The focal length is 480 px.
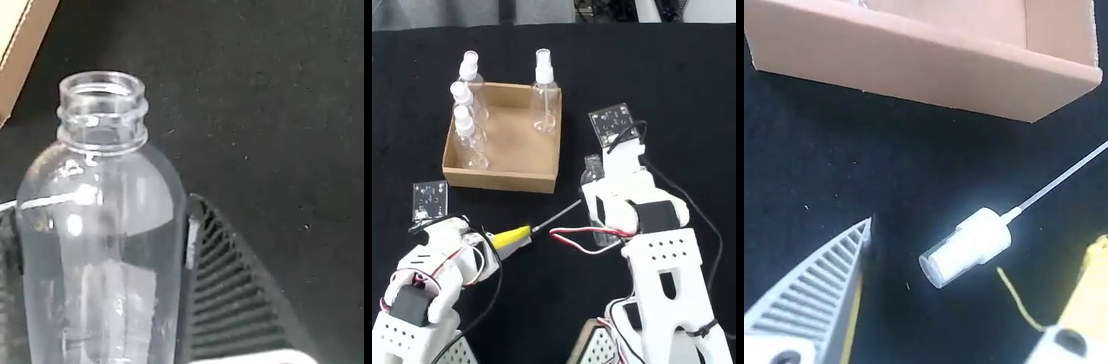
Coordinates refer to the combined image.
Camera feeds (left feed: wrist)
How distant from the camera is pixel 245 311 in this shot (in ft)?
0.309

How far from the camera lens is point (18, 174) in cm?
19.8

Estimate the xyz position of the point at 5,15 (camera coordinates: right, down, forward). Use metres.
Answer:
(-0.076, -0.073, 0.200)

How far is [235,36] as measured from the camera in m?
0.215

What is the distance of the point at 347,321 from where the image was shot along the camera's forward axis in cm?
21.6

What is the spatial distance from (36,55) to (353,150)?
14.4cm

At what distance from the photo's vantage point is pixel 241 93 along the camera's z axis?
0.214 m

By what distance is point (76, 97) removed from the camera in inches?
4.61

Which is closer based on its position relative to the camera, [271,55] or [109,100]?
[109,100]

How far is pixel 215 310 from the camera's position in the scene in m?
0.095

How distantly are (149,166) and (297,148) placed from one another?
112 mm

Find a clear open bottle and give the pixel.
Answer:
[103, 260]

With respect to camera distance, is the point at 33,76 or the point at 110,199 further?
the point at 33,76

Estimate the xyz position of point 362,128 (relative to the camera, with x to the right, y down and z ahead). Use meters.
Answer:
(0.078, -0.024, 0.221)

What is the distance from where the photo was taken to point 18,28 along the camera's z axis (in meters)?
0.152

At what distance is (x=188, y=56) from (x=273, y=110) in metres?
0.044
